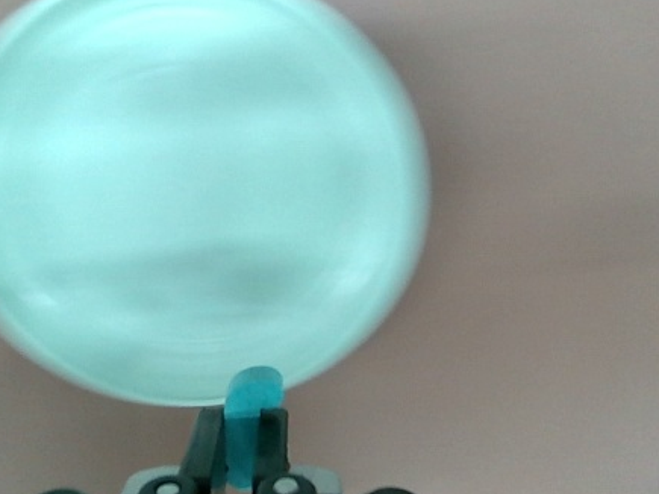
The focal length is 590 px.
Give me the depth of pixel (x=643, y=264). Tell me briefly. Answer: Maybe 318 mm.
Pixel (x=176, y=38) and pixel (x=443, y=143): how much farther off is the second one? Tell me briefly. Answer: About 39 mm further away.
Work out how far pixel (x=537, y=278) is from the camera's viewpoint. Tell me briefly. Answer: Estimated at 313 mm.
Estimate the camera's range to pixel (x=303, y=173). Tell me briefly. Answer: It's roughly 267 mm from the lens.
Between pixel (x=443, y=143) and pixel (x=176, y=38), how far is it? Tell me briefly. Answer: 128 mm
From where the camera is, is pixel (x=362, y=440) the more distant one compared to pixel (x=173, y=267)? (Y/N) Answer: Y
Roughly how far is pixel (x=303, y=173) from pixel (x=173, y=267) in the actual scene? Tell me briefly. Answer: Looks like 77 mm.
